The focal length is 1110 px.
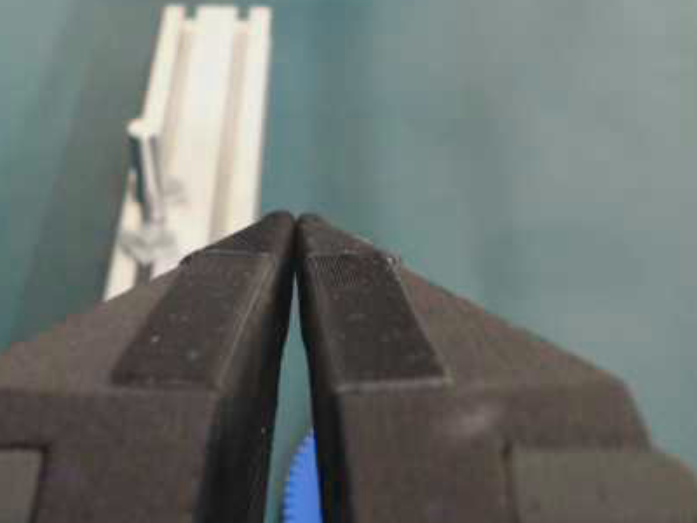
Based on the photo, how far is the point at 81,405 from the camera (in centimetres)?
8.8

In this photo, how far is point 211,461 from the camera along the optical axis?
0.286 feet

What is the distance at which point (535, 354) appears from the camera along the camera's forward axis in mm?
103

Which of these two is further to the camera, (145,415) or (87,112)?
(87,112)

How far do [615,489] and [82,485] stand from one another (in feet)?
0.123

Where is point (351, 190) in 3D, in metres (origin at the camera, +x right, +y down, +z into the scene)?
(0.001, -0.030, 0.465)

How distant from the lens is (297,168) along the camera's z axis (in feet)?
1.549

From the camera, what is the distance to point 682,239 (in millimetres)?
456

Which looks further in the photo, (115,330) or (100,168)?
(100,168)

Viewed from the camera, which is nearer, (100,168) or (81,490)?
(81,490)

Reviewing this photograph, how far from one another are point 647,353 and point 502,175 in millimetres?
106

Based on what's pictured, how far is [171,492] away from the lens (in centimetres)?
7.9

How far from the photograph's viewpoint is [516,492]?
0.080 meters

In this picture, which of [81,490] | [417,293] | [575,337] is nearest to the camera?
[81,490]

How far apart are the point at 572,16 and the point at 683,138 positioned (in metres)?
0.104

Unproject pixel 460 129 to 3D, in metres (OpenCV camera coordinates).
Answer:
(0.051, -0.059, 0.498)

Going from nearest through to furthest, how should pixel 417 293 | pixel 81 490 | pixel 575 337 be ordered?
pixel 81 490 → pixel 417 293 → pixel 575 337

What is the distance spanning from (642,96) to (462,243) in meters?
0.140

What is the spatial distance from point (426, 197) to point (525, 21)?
150 millimetres

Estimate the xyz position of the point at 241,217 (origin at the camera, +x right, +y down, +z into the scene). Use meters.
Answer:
(-0.042, -0.017, 0.432)

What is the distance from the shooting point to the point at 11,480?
0.078 meters

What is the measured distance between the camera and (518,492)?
0.263 feet
